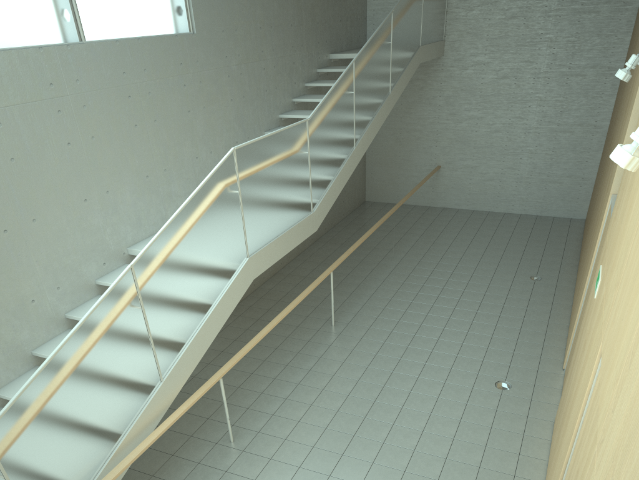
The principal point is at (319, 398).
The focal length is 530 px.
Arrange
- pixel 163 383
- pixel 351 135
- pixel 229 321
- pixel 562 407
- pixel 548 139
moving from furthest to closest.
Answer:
1. pixel 548 139
2. pixel 229 321
3. pixel 351 135
4. pixel 562 407
5. pixel 163 383

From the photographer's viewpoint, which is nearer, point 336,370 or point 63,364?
point 63,364

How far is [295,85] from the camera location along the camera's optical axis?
27.5 ft

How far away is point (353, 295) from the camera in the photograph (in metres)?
8.27

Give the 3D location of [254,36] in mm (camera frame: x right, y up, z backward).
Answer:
(-880, 4885, -7158)

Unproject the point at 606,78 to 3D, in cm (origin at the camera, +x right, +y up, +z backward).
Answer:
(504, 561, -929)

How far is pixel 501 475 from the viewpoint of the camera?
5.00 metres

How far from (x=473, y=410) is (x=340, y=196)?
22.3 ft

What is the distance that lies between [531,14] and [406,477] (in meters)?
9.01

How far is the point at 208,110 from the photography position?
261 inches

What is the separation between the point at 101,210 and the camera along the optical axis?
5439 millimetres

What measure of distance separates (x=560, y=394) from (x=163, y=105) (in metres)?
5.49

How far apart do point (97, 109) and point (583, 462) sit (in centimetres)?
528

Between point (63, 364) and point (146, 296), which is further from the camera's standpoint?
point (146, 296)

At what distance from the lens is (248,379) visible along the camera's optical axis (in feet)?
21.4

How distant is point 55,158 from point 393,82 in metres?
5.38

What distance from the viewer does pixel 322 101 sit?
6039 millimetres

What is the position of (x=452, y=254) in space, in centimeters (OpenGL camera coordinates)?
(238, 259, -948)

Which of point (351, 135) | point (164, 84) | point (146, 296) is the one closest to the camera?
point (146, 296)

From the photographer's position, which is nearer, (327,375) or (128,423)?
(128,423)

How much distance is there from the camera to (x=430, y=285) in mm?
8438

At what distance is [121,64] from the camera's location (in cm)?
529

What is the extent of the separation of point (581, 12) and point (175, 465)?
9.96m
